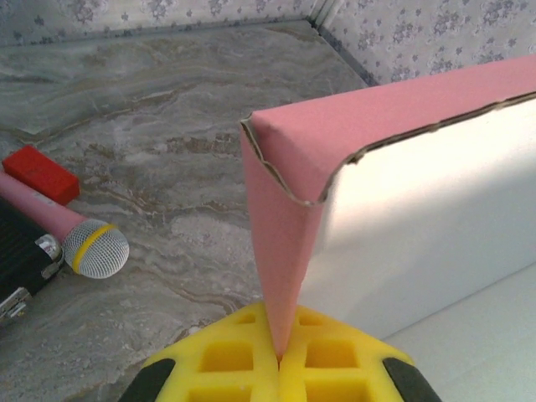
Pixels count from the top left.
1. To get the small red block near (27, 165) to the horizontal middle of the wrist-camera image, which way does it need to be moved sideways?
Right
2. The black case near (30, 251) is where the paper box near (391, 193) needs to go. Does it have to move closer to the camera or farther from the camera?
Farther
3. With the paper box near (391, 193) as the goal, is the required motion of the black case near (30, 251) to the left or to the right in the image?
Right
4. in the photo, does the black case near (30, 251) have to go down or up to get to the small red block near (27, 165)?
Up
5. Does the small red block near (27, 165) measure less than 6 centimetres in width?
Yes
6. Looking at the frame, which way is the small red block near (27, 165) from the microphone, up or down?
Up
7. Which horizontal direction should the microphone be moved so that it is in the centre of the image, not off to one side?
Right
